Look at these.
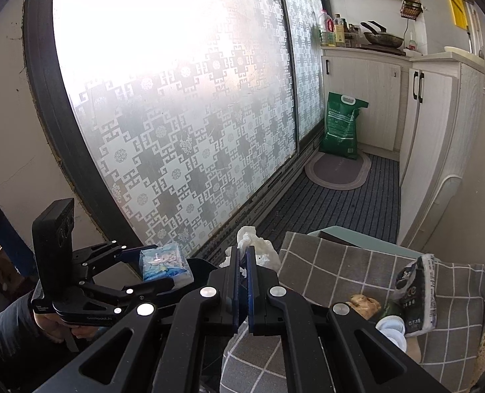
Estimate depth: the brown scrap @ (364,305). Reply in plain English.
14.9 cm, roughly.

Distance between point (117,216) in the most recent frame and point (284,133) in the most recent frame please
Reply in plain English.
They're about 78.6 cm apart.

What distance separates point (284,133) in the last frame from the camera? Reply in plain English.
Somewhere near 91.4 cm.

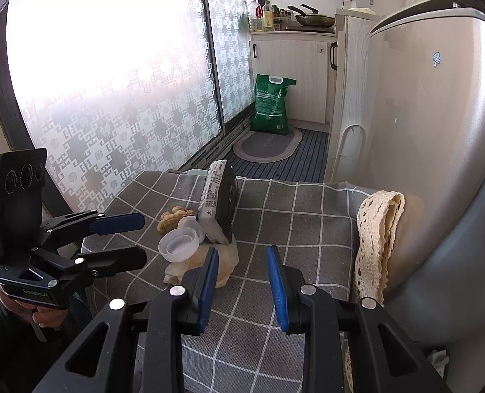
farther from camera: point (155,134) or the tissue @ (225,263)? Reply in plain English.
Point (155,134) lies farther out.

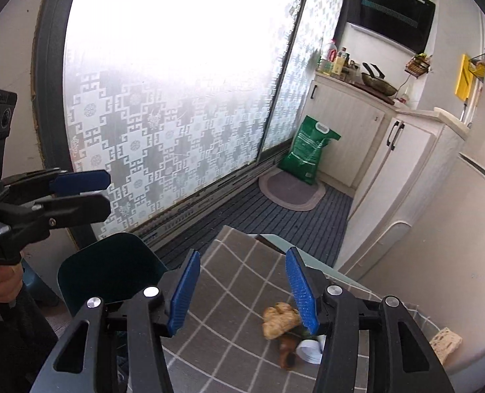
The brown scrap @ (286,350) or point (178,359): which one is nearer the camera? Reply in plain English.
Point (178,359), by the look of it.

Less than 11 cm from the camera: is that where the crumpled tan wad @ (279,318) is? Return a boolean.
false

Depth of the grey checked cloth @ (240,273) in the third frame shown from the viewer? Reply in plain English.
About 20.0 cm.

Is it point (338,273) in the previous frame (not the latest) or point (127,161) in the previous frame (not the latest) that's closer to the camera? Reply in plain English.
Point (338,273) in the previous frame (not the latest) is closer to the camera.

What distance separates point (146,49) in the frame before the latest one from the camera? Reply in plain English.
Roughly 52.4 cm.

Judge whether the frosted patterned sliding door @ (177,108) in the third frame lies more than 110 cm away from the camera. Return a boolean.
false

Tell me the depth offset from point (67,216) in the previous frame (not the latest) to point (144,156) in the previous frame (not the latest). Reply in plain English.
By about 51.7 cm.

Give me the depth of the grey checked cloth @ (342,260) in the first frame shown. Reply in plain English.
Approximately 20.2 cm.

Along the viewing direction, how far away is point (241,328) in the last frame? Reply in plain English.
16.0 cm or so.

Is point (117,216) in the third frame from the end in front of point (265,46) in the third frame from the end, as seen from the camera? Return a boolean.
true

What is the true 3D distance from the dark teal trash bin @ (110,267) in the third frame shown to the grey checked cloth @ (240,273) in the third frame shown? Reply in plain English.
Looks like 40.2 cm.

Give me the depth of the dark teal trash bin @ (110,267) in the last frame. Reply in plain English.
Its depth is about 41.0 cm.

